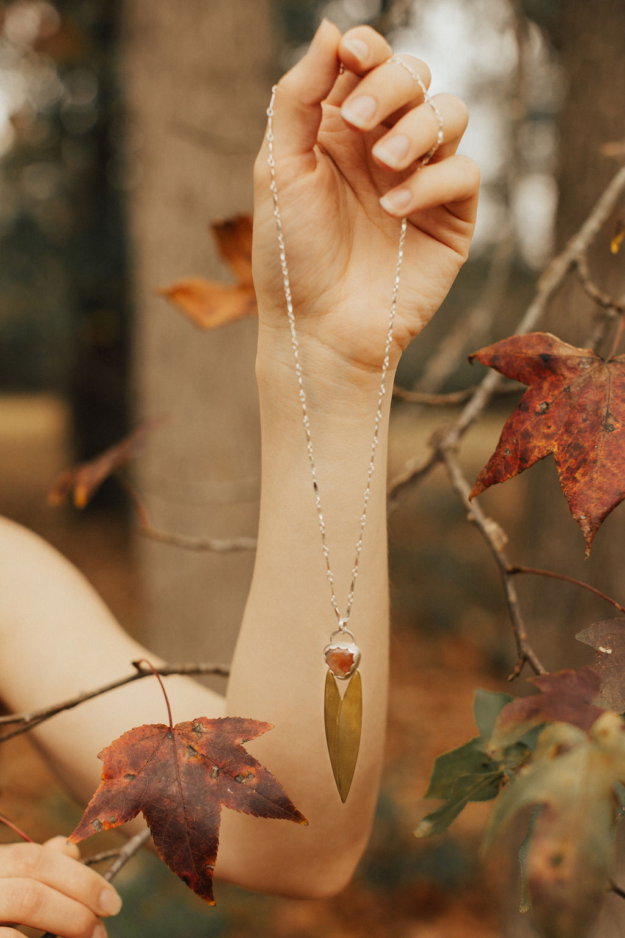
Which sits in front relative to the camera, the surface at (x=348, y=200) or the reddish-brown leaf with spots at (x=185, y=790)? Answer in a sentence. Weighing the surface at (x=348, y=200) against the reddish-brown leaf with spots at (x=185, y=790) for camera distance, the nearer is the reddish-brown leaf with spots at (x=185, y=790).
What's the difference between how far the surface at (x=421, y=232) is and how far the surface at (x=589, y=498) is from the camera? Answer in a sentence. The range offset of the surface at (x=421, y=232) beyond the surface at (x=589, y=498) is 2.6 inches.
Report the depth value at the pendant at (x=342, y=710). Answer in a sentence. In this image, the depth of the pendant at (x=342, y=710) is roughly 15.4 inches.
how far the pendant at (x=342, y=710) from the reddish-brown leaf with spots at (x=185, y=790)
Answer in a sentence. The actual distance between the pendant at (x=342, y=710) and the reddish-brown leaf with spots at (x=185, y=790) is close to 2.9 inches.
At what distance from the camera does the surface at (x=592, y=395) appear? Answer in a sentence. The distance between the camera and the surface at (x=592, y=395) comes out to 15.6 inches.
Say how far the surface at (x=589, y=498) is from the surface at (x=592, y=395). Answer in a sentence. Taking depth into account, the surface at (x=589, y=498) and the surface at (x=592, y=395) are 2.1 inches apart.
